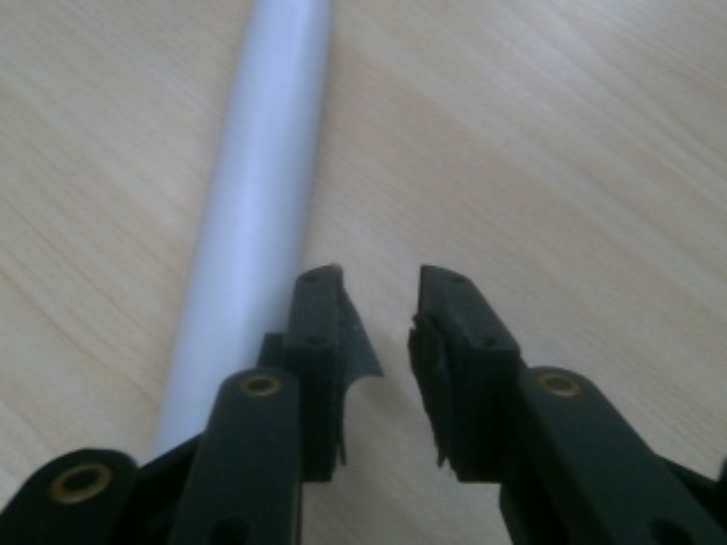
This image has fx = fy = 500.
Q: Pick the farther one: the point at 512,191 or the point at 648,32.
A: The point at 648,32
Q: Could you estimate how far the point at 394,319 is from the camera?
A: 134 millimetres
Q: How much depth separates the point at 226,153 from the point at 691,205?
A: 29 millimetres
